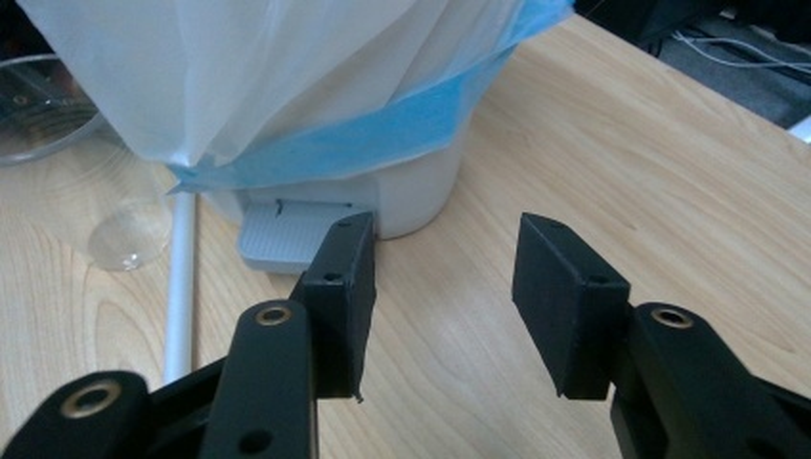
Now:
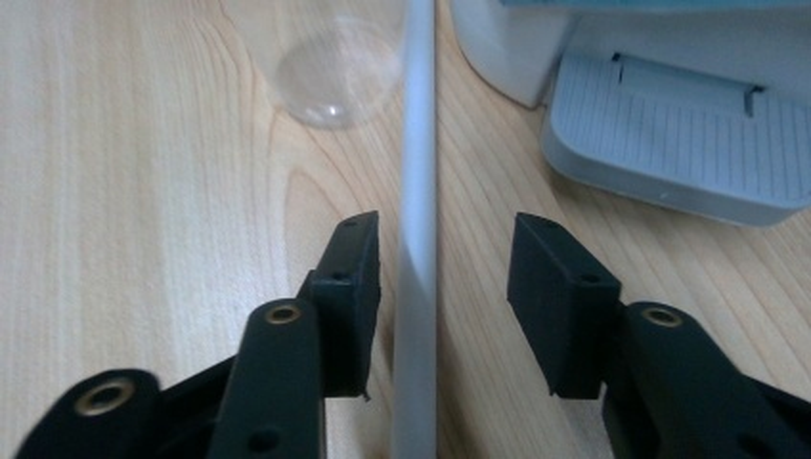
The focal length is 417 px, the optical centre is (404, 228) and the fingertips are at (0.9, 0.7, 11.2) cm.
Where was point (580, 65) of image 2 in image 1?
[256, 208]
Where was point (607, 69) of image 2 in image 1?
[272, 208]
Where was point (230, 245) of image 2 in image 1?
[55, 359]
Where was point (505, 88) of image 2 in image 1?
[237, 223]
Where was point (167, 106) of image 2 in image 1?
[4, 278]
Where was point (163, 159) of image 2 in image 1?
[3, 315]
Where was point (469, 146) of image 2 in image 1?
[219, 262]
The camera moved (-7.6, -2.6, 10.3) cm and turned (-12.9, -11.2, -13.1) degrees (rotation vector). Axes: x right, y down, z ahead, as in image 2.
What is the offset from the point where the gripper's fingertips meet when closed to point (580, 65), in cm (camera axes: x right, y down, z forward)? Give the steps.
In image 1: (256, 208)
Lens distortion: small
With the camera's turn undone = (256, 208) rotated by (12.9, 11.2, 13.1) degrees = (357, 91)
Disparity in x = 357 − 580 = -223 px
Pixels from centre = 357 − 404 = -47 px
Depth = (focal length × move right − pixels from centre × move ahead) ÷ disparity = (417 × (-7.6) − (-47) × 10.3) ÷ (-223) = (-3169.2 − (-484.1)) ÷ (-223) = -2685.1 ÷ (-223) = 12.0 cm
Right of the camera = (x − centre x) × depth ÷ focal length = (580 − 404) × 12.0 ÷ 417 = 5.1 cm
Down from the camera = (y − centre y) × depth ÷ focal length = (65 − 228) × 12.0 ÷ 417 = -4.7 cm
Offset = (right, down, depth) − fingertips = (5.1, -4.7, 12.0) − (0.9, 0.7, 11.2) = (4.2, -5.4, 0.8) cm
Is that point where the fingertips would close? no
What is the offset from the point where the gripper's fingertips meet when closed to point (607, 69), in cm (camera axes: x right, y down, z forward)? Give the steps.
In image 1: (272, 208)
Lens distortion: small
With the camera's turn undone = (272, 208) rotated by (12.9, 11.2, 13.1) degrees = (372, 94)
Disparity in x = 372 − 607 = -235 px
Pixels from centre = 372 − 404 = -32 px
Depth = (focal length × move right − pixels from centre × move ahead) ÷ disparity = (417 × (-7.6) − (-32) × 10.3) ÷ (-235) = (-3169.2 − (-329.6)) ÷ (-235) = -2839.6 ÷ (-235) = 12.1 cm
Right of the camera = (x − centre x) × depth ÷ focal length = (607 − 404) × 12.1 ÷ 417 = 5.9 cm
Down from the camera = (y − centre y) × depth ÷ focal length = (69 − 228) × 12.1 ÷ 417 = -4.6 cm
Offset = (right, down, depth) − fingertips = (5.9, -4.6, 12.1) − (0.9, 0.7, 11.2) = (5.0, -5.3, 0.9) cm
Is that point where the fingertips would close? no
